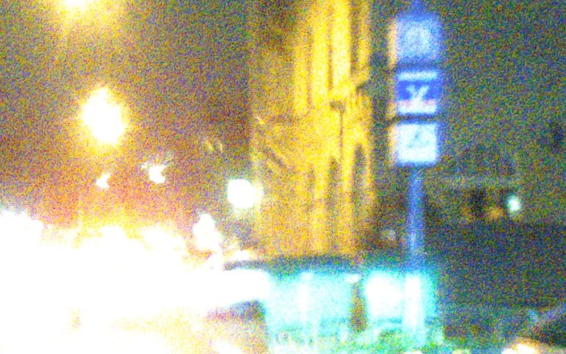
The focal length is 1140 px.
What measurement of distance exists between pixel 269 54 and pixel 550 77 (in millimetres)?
14003

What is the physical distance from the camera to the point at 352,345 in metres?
16.6

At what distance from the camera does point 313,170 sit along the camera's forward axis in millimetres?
35117

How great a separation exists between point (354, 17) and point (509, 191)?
18.3 ft

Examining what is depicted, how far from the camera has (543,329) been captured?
666 centimetres

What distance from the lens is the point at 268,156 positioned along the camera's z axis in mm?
39126

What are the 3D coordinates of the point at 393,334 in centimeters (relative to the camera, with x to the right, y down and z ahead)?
(163, 223, 1721)

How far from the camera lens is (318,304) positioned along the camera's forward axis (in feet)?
59.3

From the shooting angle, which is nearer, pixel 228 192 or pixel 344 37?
pixel 344 37

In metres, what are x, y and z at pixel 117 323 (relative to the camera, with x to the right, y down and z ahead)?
(-3.37, 2.85, 23.12)

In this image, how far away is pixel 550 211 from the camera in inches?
1060

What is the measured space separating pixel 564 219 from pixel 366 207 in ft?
16.0

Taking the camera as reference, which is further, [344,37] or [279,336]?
[344,37]

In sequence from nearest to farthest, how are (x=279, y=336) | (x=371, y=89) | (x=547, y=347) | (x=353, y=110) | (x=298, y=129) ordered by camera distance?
(x=547, y=347) → (x=279, y=336) → (x=371, y=89) → (x=353, y=110) → (x=298, y=129)

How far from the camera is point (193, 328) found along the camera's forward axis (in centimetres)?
2640

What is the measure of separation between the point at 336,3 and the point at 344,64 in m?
2.63

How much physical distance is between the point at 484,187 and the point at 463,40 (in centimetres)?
324

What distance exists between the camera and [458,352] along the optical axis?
1607cm

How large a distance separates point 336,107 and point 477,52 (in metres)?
4.16

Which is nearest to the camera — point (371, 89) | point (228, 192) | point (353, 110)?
point (371, 89)

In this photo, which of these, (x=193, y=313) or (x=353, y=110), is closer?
(x=193, y=313)

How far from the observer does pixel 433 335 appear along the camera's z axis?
57.3 feet

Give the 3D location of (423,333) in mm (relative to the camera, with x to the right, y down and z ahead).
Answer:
(2019, 2163, 16821)
